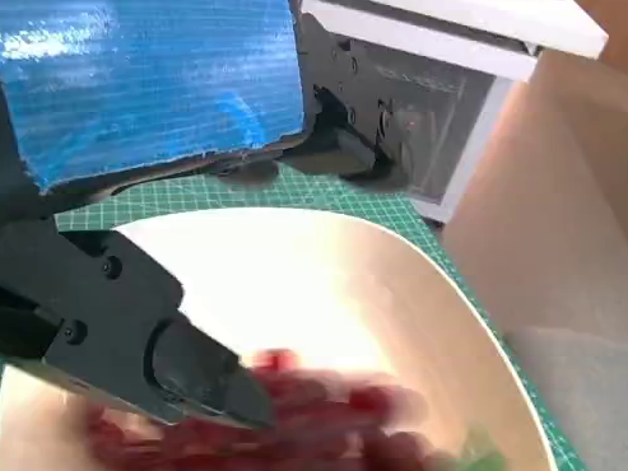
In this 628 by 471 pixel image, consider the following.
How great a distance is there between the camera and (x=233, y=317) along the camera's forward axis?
31.7 cm

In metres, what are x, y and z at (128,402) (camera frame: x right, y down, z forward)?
(-0.037, 0.034, 0.099)

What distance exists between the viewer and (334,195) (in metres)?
0.465

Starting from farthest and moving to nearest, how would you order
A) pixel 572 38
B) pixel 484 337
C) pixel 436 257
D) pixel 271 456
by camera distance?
pixel 572 38 → pixel 436 257 → pixel 484 337 → pixel 271 456

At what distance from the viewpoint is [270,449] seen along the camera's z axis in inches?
7.67

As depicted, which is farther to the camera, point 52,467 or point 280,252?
point 280,252

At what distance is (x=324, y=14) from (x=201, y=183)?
2.803ft

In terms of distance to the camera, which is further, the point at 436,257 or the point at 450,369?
the point at 436,257

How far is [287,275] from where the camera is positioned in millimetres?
340

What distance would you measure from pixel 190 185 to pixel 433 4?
0.900 m

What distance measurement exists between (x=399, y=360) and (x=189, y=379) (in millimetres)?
223

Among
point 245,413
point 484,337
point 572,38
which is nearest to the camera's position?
point 245,413

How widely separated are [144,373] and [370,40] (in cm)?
118.5

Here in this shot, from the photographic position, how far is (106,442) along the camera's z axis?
213 millimetres

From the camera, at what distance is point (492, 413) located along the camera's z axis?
259mm

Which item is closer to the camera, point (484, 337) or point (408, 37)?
point (484, 337)

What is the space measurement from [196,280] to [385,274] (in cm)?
12.2

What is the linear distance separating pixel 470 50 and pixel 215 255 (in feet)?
3.401

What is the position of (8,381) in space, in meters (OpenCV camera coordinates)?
(-0.119, 0.057, 0.192)

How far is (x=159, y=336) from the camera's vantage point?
103mm

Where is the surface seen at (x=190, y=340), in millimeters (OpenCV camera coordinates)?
(-27, 23, 111)

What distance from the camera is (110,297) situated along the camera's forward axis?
0.280ft

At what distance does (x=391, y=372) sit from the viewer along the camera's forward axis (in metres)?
0.306
